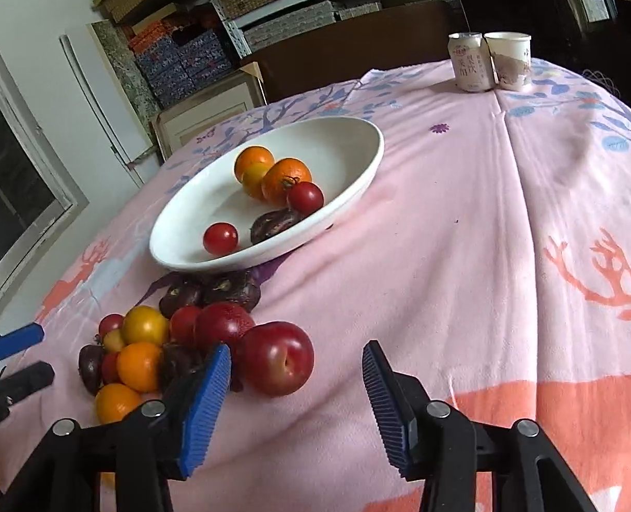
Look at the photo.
| depth reading for the spot at (294, 265) | 23.9 centimeters |
| viewer distance to the drink can at (469, 62) | 36.4 centimeters |
| depth reading for the paper cup at (508, 60) | 32.8 centimeters |
| distance camera to the spot at (418, 212) | 23.6 centimeters |
| the spot at (199, 115) camera distance | 132.1 centimeters |
| depth of the spot at (373, 399) | 10.0 centimeters |
